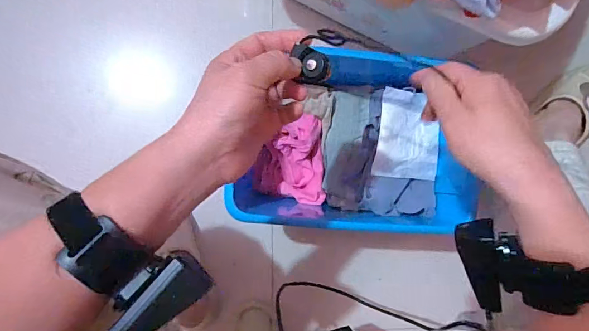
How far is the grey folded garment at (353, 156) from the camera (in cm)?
57.6
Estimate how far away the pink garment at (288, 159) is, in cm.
60.4
